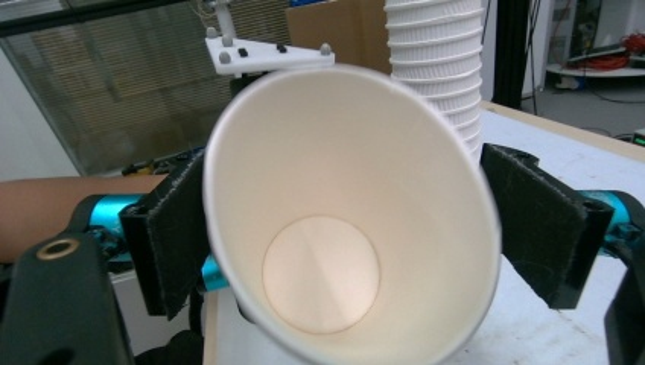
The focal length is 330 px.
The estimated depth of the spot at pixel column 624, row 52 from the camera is 233.6 cm.
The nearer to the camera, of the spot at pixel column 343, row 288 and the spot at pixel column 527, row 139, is the spot at pixel column 343, row 288.
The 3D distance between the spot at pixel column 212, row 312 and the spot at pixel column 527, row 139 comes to 48.9 cm.
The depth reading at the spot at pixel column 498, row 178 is 9.3 cm.
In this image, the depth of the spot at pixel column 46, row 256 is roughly 6.1 cm.
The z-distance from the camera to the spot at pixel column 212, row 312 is 31.3 cm.
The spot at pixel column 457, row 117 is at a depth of 28.4 cm.
